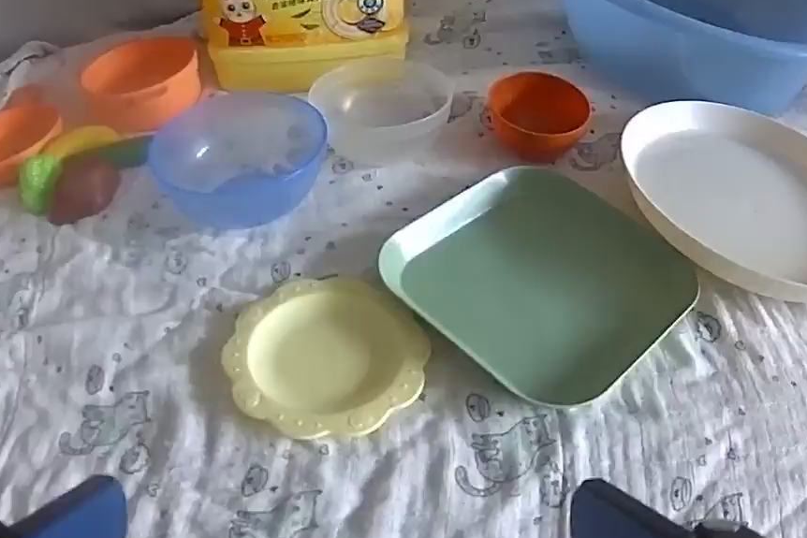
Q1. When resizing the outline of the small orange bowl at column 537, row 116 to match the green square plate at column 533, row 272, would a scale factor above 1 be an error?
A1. No

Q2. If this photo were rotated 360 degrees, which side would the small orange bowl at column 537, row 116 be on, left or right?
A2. Right

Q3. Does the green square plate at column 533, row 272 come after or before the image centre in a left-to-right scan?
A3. After

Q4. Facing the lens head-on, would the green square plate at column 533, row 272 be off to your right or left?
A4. Left

